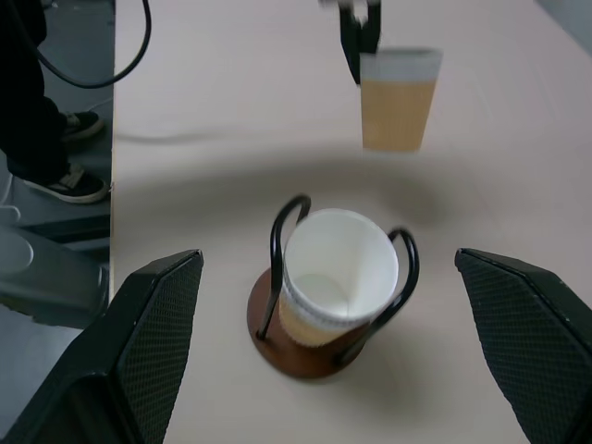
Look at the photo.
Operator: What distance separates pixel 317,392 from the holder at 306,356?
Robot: Around 2.8 cm
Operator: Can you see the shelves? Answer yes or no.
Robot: No
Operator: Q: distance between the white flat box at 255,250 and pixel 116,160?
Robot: White flat box not found
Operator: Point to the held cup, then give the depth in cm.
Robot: 398,98, 29.7 cm
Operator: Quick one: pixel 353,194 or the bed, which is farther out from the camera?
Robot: No bed visible
